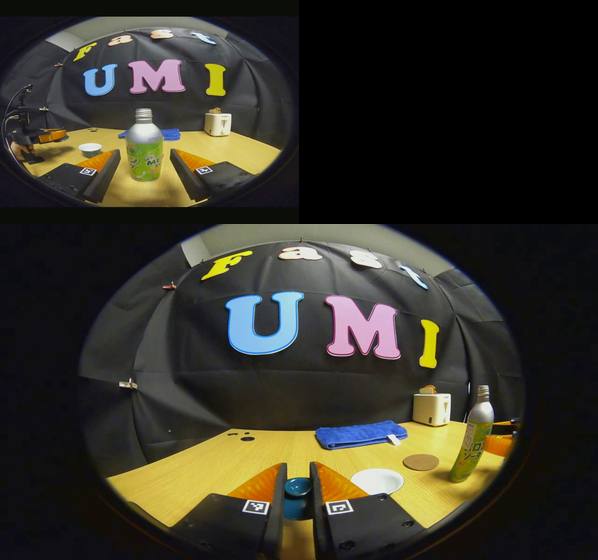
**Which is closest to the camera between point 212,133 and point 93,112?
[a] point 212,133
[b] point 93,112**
a

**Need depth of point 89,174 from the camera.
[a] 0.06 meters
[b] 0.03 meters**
a

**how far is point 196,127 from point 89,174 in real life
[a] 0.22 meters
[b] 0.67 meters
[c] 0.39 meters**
b

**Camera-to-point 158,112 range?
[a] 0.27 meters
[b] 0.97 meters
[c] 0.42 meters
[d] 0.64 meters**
d

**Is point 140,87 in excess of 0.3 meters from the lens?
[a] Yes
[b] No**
a

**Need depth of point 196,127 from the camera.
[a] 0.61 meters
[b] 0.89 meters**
a

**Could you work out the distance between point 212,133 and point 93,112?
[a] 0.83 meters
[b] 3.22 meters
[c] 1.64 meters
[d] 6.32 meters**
a

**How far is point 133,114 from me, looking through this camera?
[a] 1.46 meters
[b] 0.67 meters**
b

